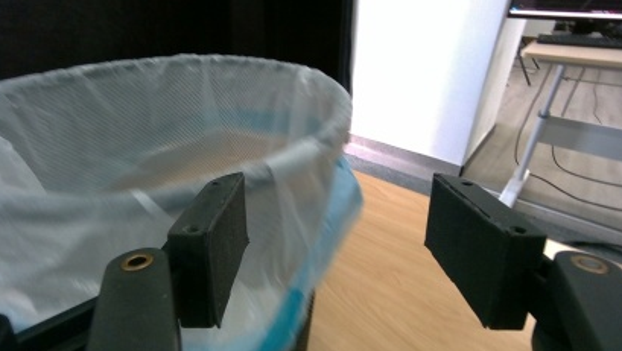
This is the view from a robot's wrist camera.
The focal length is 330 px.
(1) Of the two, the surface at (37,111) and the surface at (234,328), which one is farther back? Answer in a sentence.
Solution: That's the surface at (37,111).
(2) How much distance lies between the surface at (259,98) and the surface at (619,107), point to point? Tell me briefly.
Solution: Looks like 297 cm.
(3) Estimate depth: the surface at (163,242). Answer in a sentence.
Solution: Its depth is about 12 cm.
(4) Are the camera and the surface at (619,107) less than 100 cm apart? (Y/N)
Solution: N
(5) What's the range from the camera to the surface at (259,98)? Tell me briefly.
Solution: 31 cm from the camera.
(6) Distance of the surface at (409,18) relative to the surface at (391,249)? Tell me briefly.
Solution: Best guess: 144 cm.
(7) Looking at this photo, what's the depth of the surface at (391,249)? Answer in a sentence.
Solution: Its depth is about 48 cm.
